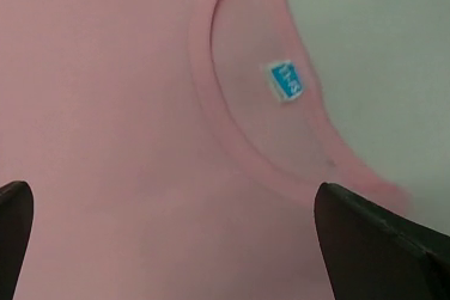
Operator: The blue label at [284, 80], relative to the gripper: left side or right side?
Robot: Right
Operator: The blue label at [284, 80]: still ahead of the fingertips after they advance 9.3 centimetres in the direction they face?
Robot: Yes
